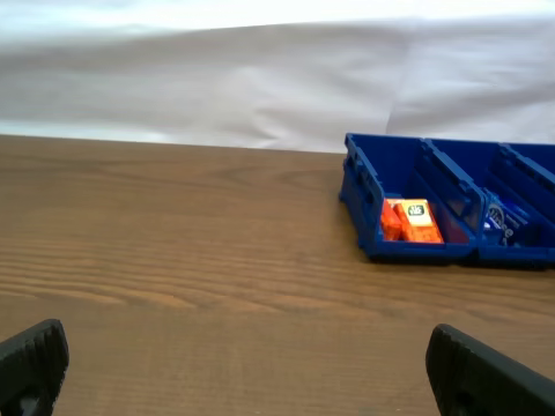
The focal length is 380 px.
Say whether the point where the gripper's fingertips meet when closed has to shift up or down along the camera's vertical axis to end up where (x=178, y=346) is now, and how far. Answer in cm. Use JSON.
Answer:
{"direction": "down", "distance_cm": 7.1}

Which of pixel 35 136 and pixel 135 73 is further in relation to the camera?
pixel 35 136

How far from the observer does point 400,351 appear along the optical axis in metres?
0.304

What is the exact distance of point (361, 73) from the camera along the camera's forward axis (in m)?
0.560

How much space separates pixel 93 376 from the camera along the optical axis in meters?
0.252

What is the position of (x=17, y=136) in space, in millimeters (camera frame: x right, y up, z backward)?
(-427, 118, -574)

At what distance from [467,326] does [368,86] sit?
36.9 centimetres

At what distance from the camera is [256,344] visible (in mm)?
292

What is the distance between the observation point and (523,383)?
0.069 m

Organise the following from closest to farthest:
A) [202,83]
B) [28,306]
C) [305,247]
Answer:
[28,306]
[305,247]
[202,83]

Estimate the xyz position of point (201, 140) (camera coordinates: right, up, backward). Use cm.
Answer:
(-12.5, 11.1, -60.6)

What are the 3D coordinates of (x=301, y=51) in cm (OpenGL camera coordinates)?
(3.3, 22.3, -53.9)

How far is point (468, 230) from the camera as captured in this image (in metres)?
0.381

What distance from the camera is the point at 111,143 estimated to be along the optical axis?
586mm

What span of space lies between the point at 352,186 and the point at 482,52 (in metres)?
0.301

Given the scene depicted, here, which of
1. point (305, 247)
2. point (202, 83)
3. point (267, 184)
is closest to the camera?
point (305, 247)

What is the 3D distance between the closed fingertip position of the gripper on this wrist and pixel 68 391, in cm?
21.5

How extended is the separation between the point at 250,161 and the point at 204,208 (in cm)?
15.3

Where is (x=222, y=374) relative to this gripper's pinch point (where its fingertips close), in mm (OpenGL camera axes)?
(-30, -85, -171)

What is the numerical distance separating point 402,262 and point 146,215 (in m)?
0.288

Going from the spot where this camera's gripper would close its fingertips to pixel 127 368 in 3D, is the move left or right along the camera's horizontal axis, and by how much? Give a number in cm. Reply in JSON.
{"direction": "left", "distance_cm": 9.9}

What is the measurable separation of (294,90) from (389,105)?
147 millimetres

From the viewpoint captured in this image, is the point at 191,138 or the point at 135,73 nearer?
the point at 135,73

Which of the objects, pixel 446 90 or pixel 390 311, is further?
pixel 446 90

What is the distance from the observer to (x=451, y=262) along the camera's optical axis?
40.8 centimetres

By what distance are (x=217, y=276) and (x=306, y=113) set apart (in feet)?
1.092

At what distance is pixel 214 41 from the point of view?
526 mm
